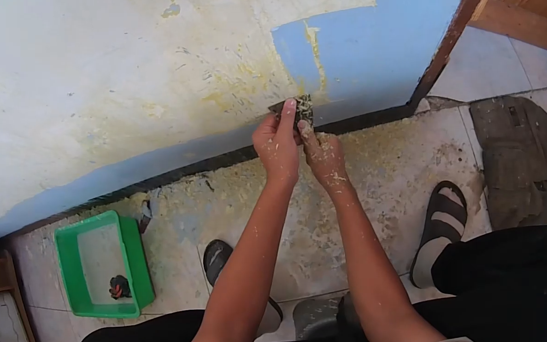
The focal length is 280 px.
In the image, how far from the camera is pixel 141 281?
0.695 m

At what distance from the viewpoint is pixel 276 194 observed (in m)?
0.430

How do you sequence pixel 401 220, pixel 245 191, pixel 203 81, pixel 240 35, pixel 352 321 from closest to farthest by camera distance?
pixel 240 35 < pixel 203 81 < pixel 352 321 < pixel 401 220 < pixel 245 191

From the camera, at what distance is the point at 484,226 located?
58.1cm

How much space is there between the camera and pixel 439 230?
1.838 feet

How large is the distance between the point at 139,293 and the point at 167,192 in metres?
0.307

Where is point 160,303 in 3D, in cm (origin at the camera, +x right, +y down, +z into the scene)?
(-36.4, 40.2, 76.3)

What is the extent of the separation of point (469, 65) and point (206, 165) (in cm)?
79.7

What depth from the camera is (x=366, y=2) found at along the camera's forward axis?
0.243 m

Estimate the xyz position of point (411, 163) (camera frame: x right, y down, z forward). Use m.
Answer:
(0.347, -0.019, 0.657)

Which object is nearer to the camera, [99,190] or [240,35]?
[240,35]

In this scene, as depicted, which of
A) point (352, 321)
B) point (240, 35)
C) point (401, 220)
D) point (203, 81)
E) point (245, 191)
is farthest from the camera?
point (245, 191)

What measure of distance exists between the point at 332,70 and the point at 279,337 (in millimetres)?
664

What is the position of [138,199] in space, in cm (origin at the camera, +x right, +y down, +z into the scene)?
(-43.9, 8.8, 84.2)

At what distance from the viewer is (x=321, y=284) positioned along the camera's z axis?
26.29 inches

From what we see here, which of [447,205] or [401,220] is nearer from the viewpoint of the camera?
[447,205]

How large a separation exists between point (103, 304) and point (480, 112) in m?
1.383

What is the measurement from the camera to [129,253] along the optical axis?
0.688 m

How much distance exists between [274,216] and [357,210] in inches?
5.74

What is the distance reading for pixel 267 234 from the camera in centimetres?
41.3

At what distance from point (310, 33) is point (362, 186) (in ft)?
1.556

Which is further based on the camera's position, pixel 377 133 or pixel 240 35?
pixel 377 133

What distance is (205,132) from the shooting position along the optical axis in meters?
0.505
